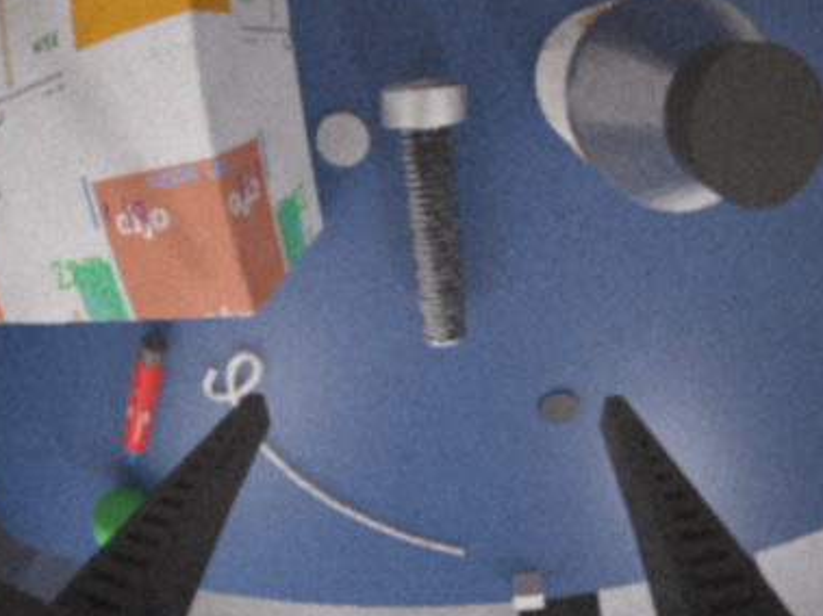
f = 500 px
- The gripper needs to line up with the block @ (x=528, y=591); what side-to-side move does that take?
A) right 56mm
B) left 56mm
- A) right 56mm
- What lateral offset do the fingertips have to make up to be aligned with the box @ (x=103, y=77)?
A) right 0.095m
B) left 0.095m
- B) left 0.095m
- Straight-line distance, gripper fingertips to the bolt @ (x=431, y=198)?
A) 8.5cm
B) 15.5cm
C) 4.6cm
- A) 8.5cm
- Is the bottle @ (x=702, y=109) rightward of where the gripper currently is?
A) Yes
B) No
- A) Yes
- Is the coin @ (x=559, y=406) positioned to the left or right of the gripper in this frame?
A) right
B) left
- A) right
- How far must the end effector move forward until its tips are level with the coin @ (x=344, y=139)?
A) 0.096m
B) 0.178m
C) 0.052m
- A) 0.096m
